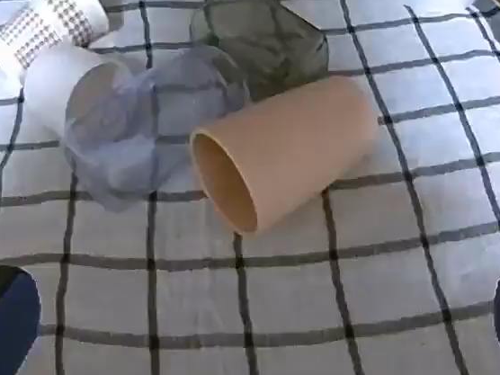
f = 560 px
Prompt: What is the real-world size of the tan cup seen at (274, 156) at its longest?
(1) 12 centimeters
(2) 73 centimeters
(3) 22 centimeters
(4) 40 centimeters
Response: 1

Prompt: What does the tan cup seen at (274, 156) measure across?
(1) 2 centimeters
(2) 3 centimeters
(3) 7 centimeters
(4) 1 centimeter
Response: 3

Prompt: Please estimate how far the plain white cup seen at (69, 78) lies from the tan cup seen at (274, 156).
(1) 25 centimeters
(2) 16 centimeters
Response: 2

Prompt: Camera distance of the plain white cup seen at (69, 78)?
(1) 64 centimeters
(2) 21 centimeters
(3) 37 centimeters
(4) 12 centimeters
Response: 3

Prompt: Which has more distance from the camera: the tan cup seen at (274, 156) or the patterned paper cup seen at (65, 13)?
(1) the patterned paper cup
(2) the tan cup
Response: 1

